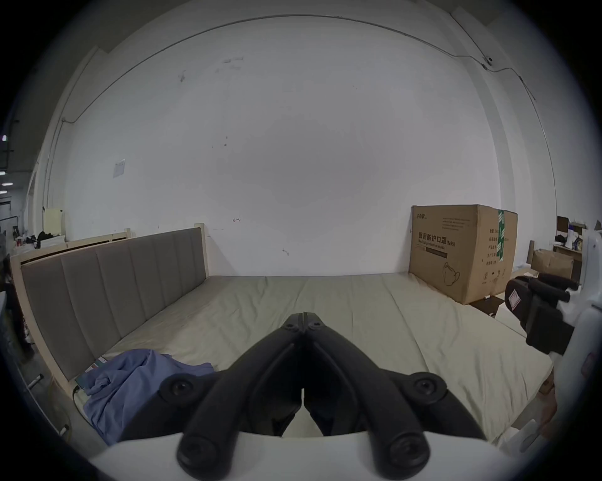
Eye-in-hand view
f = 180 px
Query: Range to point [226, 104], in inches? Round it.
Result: 40 inches
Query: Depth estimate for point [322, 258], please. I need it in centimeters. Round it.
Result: 120 centimeters
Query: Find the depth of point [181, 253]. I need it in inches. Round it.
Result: 34 inches
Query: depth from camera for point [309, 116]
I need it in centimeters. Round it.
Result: 105 centimeters
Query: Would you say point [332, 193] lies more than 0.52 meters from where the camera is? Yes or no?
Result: Yes
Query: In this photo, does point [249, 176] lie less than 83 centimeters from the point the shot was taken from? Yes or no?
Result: No
